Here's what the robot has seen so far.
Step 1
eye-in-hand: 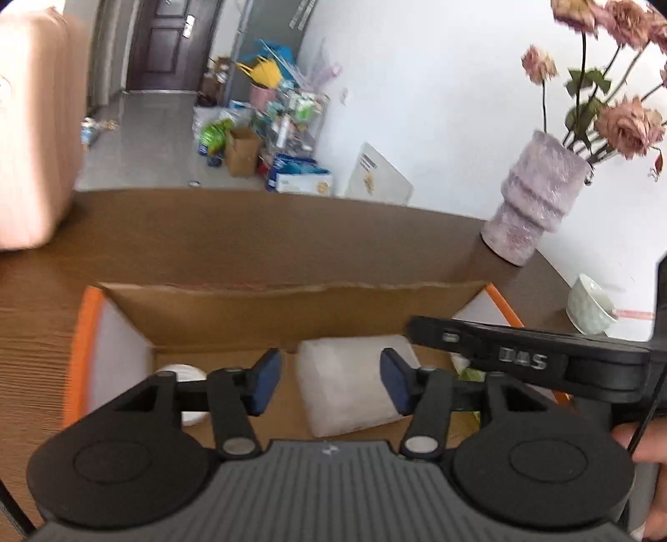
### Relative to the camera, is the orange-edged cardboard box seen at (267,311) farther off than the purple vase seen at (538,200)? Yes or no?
no

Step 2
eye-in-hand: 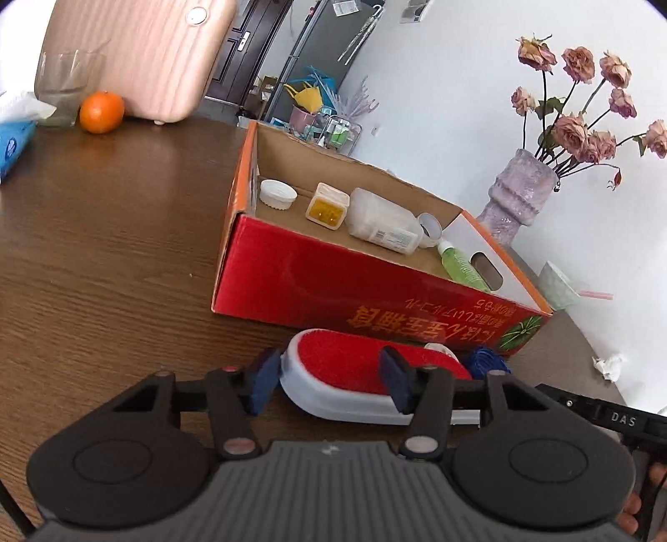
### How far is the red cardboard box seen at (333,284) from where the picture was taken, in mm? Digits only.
178

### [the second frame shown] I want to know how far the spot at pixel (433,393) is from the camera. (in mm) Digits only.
84

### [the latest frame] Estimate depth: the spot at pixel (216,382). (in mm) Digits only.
89

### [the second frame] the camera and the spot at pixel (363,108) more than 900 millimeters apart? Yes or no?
yes

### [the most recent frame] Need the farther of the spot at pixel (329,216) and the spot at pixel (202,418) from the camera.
spot at pixel (329,216)

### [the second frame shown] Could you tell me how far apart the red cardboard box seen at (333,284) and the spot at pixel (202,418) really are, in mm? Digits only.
102

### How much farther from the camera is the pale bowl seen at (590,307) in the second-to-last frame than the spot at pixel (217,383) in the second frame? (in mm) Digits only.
298

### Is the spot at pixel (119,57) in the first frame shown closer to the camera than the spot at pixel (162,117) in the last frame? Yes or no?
no

